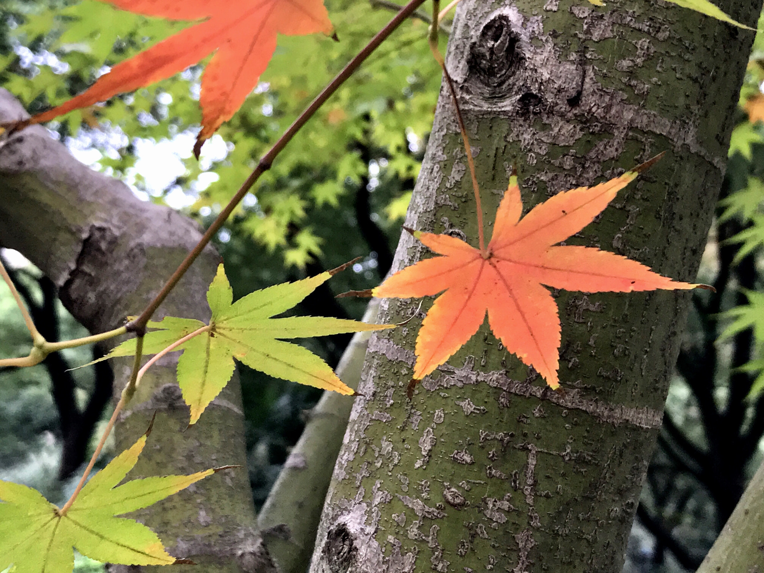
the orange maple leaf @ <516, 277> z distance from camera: 123 millimetres
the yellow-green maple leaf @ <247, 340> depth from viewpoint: 130 millimetres
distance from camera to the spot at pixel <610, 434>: 151 millimetres
